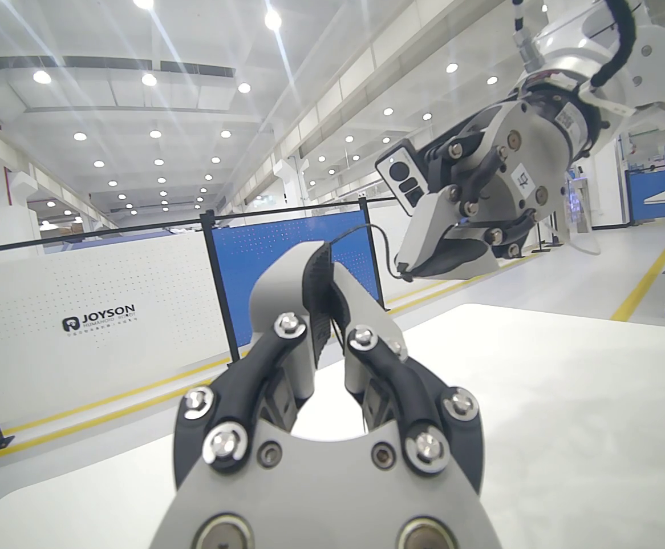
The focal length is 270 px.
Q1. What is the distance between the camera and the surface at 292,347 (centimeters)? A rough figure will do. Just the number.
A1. 9

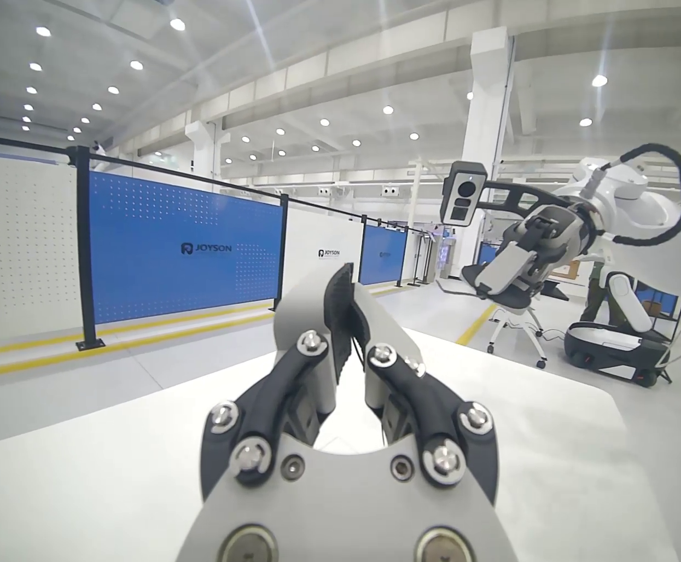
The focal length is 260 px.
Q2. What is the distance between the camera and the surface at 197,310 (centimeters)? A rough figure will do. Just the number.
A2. 206

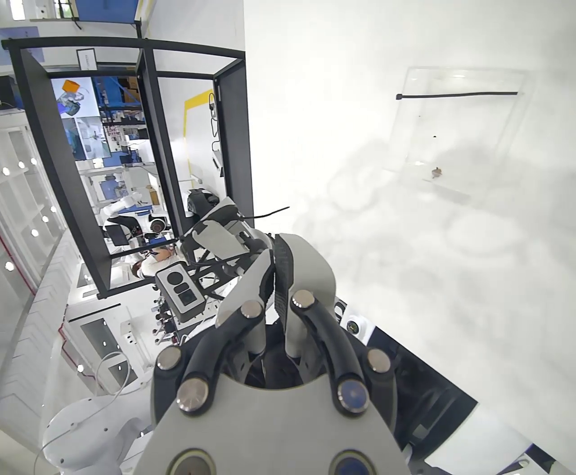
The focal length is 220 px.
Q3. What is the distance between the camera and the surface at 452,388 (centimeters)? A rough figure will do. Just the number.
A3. 56

